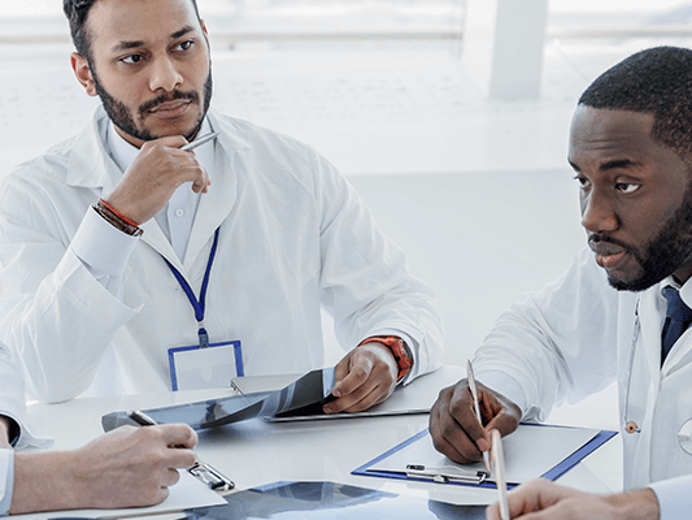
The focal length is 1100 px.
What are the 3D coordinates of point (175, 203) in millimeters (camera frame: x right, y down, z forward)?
(-349, -116, 2272)

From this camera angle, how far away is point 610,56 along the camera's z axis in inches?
174

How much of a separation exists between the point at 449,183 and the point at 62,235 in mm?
1619

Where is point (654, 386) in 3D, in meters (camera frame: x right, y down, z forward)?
(0.49, 0.20, 1.71)

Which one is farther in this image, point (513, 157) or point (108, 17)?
point (513, 157)

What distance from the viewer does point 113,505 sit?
55.5 inches

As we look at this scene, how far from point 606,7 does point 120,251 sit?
9.65 feet

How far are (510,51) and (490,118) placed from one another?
261 millimetres

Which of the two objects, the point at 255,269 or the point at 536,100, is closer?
the point at 255,269

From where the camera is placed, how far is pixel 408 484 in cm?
152

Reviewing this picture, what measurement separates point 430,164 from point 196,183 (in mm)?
1645

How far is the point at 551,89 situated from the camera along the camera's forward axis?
13.9 feet

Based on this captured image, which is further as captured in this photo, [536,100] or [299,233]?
[536,100]

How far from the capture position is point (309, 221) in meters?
2.38

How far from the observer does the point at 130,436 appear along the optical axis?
4.79 feet

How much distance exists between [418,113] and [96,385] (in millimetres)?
2056

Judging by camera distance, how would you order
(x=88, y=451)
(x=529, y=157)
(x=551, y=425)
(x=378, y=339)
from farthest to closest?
(x=529, y=157) → (x=378, y=339) → (x=551, y=425) → (x=88, y=451)

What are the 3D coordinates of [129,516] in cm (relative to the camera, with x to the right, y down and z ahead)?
(-27, 32, 138)

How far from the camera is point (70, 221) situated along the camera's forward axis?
7.37 feet

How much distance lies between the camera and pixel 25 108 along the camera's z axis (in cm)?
401

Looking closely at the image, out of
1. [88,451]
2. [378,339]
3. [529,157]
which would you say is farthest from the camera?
[529,157]

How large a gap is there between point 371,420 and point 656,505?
0.57 metres

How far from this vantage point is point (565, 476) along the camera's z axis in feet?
5.00
